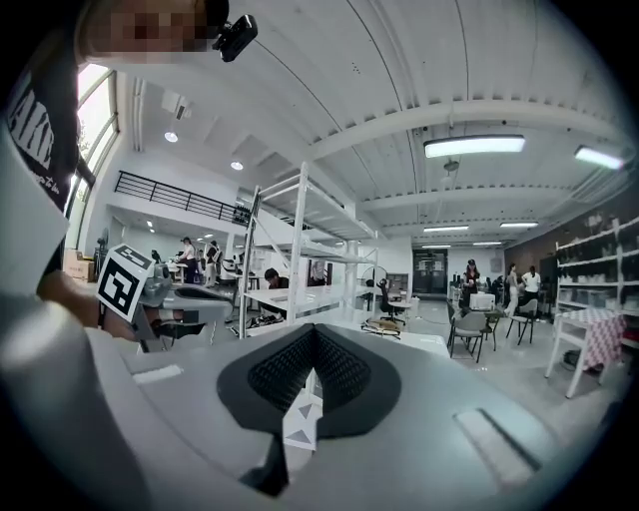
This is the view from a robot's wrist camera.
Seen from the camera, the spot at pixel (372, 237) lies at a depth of 231 centimeters.
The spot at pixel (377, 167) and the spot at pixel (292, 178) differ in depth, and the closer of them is the spot at pixel (292, 178).
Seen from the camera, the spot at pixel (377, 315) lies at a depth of 358 centimeters.
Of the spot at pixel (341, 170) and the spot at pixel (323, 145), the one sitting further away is the spot at pixel (341, 170).
